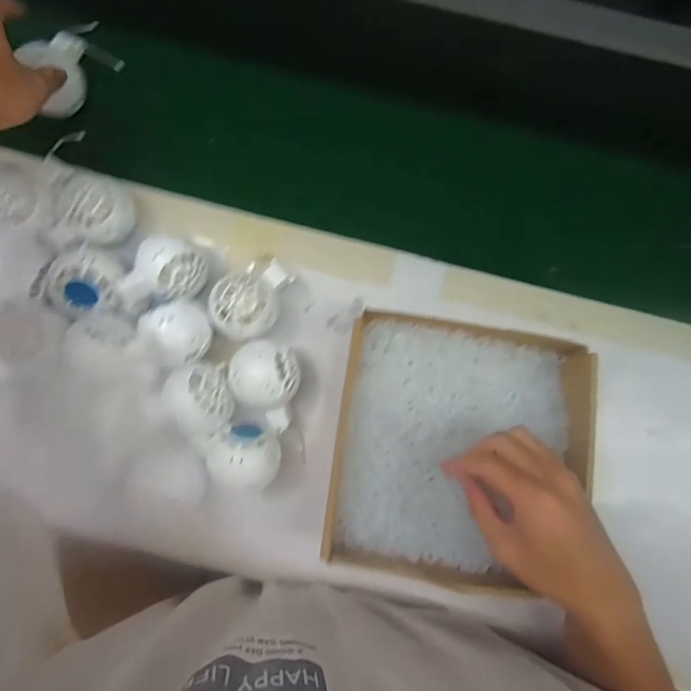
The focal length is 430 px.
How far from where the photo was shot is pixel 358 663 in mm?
270

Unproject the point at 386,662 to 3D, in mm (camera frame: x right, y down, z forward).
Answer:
(26, 202, 276)

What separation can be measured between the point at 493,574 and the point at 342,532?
0.13 m

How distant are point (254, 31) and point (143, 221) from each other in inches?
11.93

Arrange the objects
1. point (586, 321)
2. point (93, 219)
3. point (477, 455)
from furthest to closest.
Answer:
1. point (586, 321)
2. point (93, 219)
3. point (477, 455)

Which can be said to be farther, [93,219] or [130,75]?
[130,75]

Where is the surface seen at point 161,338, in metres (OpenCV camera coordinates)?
(-0.157, -0.006, 0.362)

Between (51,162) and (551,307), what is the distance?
514 millimetres

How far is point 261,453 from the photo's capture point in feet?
1.19

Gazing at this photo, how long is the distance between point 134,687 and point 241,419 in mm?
201

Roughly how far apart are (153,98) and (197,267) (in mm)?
285

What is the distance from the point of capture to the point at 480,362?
1.259 ft

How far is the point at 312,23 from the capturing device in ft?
1.72

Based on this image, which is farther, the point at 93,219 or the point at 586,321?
the point at 586,321

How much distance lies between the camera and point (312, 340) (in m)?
0.42

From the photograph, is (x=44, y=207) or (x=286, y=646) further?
(x=44, y=207)

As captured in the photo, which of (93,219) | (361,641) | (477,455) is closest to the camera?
(361,641)

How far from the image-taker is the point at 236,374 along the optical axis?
367mm

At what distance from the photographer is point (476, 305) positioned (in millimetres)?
434

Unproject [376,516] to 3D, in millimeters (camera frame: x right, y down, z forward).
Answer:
(26, 146, 368)

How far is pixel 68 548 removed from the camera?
33.1cm

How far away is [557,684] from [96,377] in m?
0.41

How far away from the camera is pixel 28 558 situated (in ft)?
0.81
